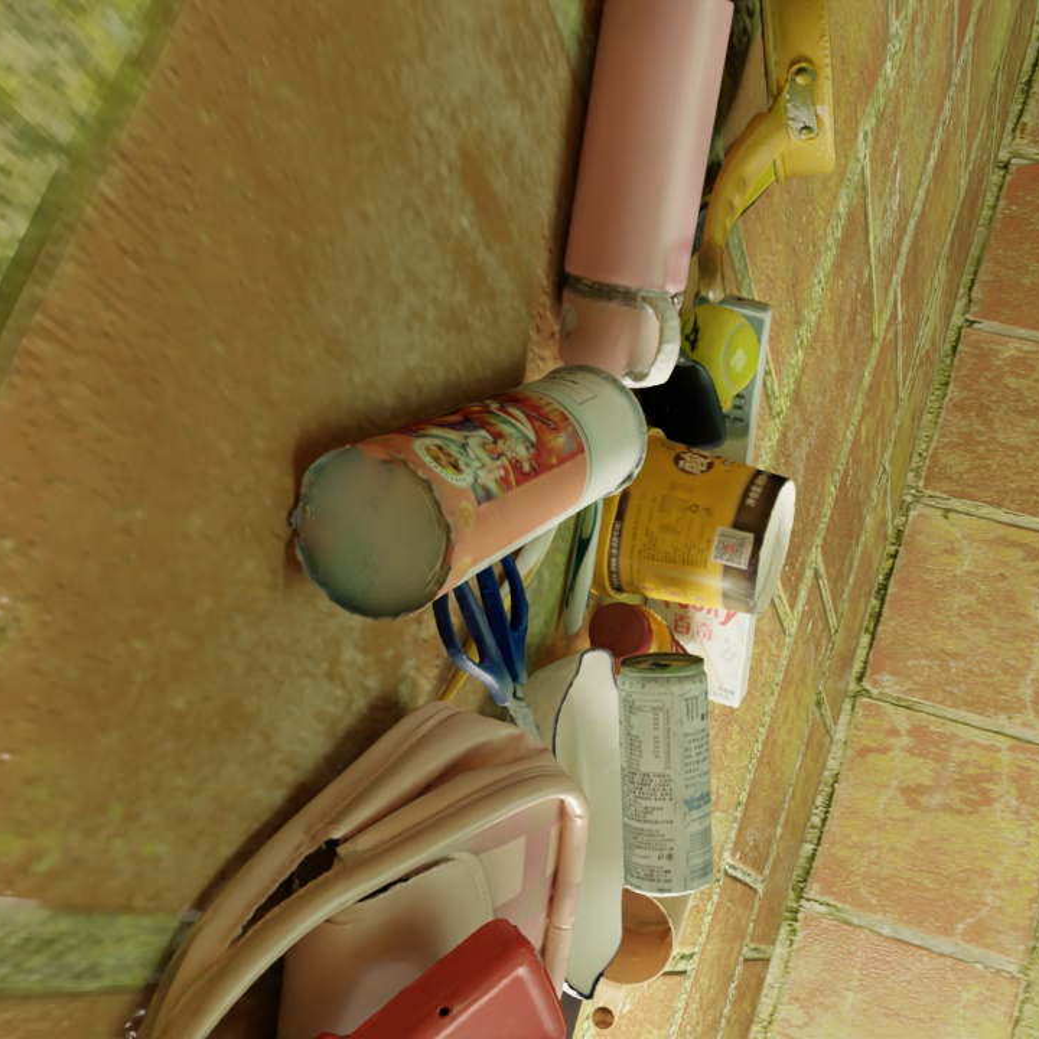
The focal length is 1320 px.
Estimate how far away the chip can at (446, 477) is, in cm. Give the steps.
Opposite edges: (296, 556), (648, 428)
True size parallel to the image plane ≈ 16.6 cm
Size in the image = √((648 - 296)² + (556 - 428)²) = 375 px
Depth = focal length · true size / size in the image = 1320 · 16.6 / 375 = 58.4 cm
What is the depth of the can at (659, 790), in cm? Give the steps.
Opposite edges: (662, 653), (670, 897)
True size parallel to the image plane ≈ 15.5 cm
Size in the image = √((670 - 662)² + (897 - 653)²) = 244 px
Depth = focal length · true size / size in the image = 1320 · 15.5 / 244 = 83.9 cm
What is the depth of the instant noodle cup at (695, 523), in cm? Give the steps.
Opposite edges: (602, 520), (779, 574)
True size parallel to the image plane ≈ 12.3 cm
Size in the image = √((779 - 602)² + (574 - 520)²) = 185 px
Depth = focal length · true size / size in the image = 1320 · 12.3 / 185 = 87.8 cm
